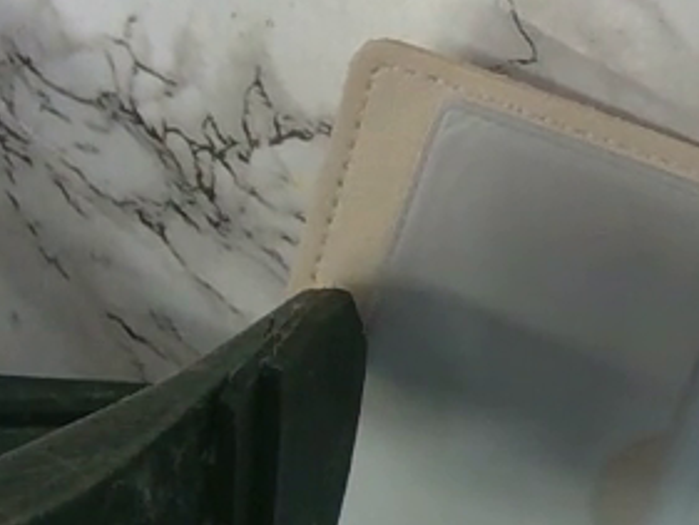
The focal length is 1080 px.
Find out if the point at (165,1) is farther than 300 millimetres from the camera
A: Yes
B: No
Answer: B
How far away does the point at (133,26) sit from the point where this was shot?
A: 86 millimetres
B: 404 millimetres
C: 187 millimetres
D: 874 millimetres
Answer: C
what is distance between the point at (16,1) and the point at (414,247)
A: 57 millimetres
B: 86 millimetres
Answer: B
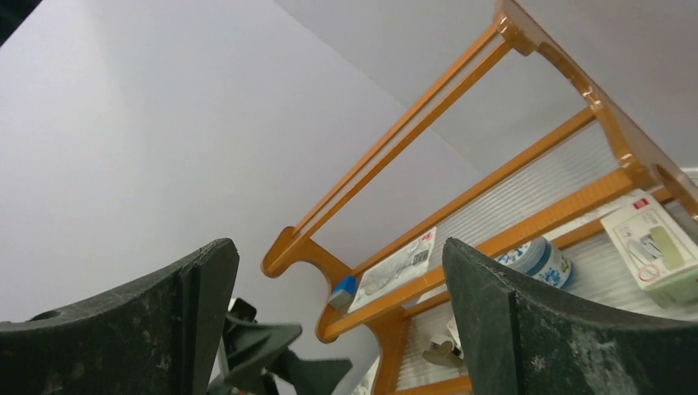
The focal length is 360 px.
Find out if the point at (539,298) is farther than 40 millimetres from the camera
A: No
B: Yes
Answer: B
How far away does the point at (585,353) sit from the point where this was shot?
A: 40 millimetres
B: 57 millimetres
Answer: B
what is distance between the point at (539,298) and the point at (183,287)
A: 45 millimetres
B: 93 millimetres
C: 22 millimetres
D: 191 millimetres
Answer: B
